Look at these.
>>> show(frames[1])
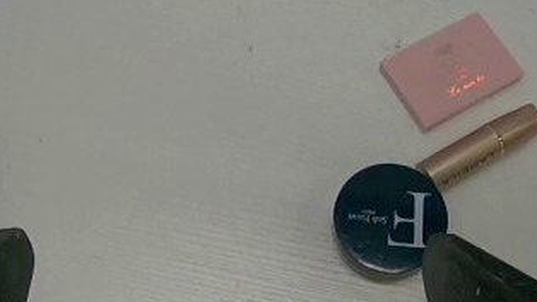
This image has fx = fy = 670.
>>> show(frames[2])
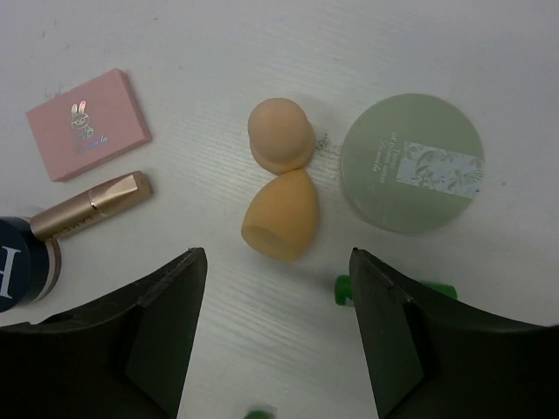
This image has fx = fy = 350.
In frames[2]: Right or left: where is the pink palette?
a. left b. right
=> a. left
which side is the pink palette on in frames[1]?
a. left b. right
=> b. right
